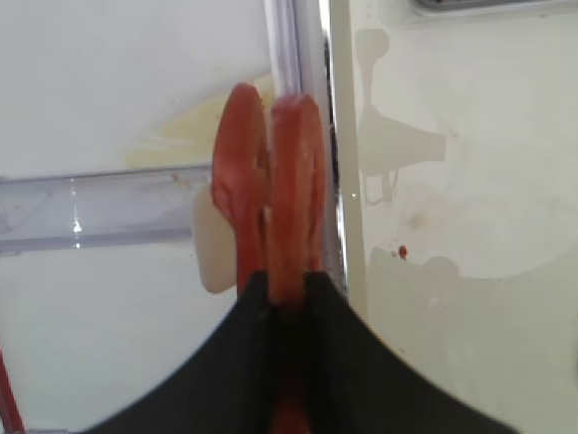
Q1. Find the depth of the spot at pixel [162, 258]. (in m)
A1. 0.23 m

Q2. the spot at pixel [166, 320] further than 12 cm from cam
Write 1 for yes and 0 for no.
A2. 1

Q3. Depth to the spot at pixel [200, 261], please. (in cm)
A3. 17 cm

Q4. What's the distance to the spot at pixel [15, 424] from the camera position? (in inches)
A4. 11 in

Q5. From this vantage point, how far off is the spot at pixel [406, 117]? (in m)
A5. 0.20 m

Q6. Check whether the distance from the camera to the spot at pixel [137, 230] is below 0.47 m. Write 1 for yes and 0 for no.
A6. 1

